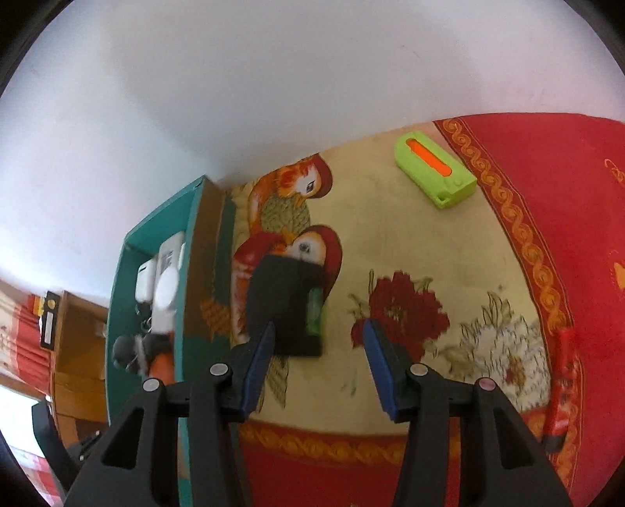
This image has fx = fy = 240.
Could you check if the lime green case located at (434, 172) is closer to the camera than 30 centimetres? yes
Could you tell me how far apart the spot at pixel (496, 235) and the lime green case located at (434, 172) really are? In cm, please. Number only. 7.1
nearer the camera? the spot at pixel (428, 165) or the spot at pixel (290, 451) spot at pixel (290, 451)
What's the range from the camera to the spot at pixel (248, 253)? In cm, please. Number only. 21.9
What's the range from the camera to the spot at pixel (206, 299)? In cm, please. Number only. 17.4
